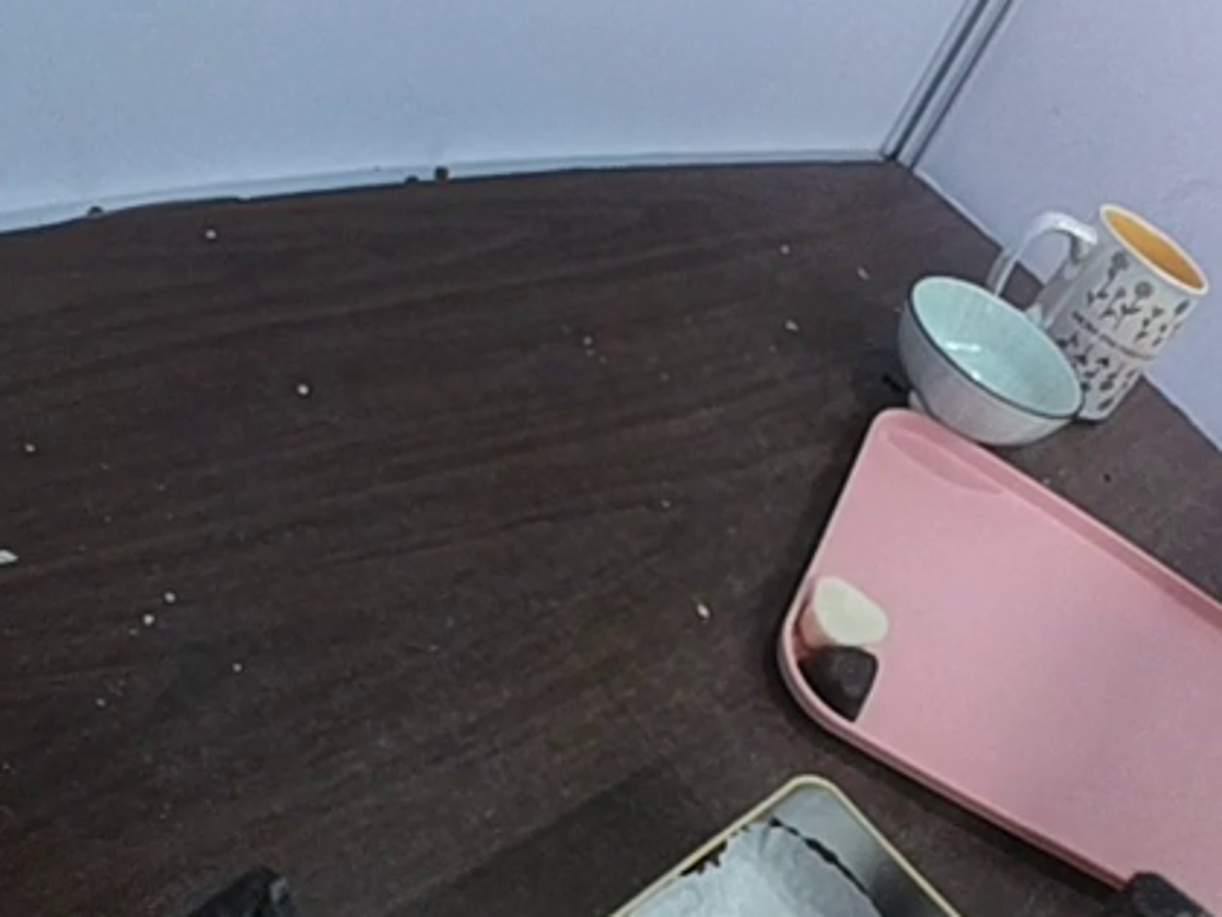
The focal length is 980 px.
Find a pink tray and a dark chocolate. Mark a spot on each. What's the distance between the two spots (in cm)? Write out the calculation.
Pink tray: at (1107, 697), depth ≈ 42.2 cm
Dark chocolate: at (839, 676), depth ≈ 34.7 cm
Gap across the image ≈ 14.6 cm
Depth gap = 42.2 − 34.7 = 7.5 cm
Distance = √(gap across the image² + depth gap²) = √(14.6² + 7.5²) = 16.4 cm
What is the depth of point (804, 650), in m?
0.360
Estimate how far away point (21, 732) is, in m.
0.225
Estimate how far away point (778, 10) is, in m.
0.649
